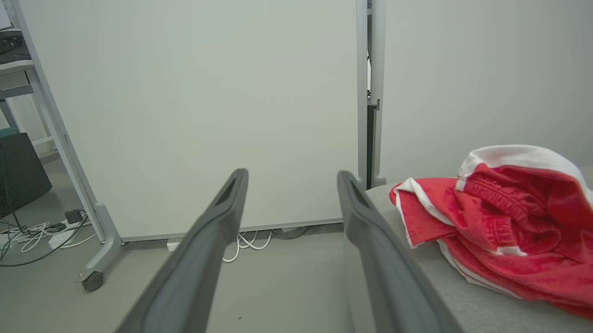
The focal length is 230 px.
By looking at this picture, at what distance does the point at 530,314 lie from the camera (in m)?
0.204

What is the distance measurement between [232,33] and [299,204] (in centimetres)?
58.9

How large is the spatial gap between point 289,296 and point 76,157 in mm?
872

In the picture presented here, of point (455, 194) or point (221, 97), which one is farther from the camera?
point (221, 97)

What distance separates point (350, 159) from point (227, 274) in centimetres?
57.8

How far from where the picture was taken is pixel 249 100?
0.702 meters

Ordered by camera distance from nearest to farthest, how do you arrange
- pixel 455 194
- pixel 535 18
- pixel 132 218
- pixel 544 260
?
1. pixel 544 260
2. pixel 455 194
3. pixel 535 18
4. pixel 132 218

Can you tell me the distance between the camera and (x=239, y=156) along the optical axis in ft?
2.526

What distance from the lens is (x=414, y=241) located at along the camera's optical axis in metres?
0.288

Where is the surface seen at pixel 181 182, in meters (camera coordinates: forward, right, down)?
(0.808, -0.402, 0.064)

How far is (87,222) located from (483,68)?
6.084 feet

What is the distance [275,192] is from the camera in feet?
2.699

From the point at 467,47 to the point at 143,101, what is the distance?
988mm

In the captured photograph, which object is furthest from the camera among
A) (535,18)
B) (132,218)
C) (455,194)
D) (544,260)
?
(132,218)

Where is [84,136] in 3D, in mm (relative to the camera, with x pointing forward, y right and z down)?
(742, -707, -98)

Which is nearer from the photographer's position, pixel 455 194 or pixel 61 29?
pixel 455 194

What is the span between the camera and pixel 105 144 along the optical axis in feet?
2.473

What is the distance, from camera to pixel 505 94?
683 mm

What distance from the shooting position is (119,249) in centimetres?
95.5

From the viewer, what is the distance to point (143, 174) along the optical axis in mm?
795

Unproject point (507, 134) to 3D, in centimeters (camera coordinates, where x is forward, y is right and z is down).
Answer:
(73.3, 72.0, -10.4)

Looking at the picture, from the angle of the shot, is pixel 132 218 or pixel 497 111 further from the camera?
pixel 132 218

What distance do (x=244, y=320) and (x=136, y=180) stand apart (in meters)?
0.600
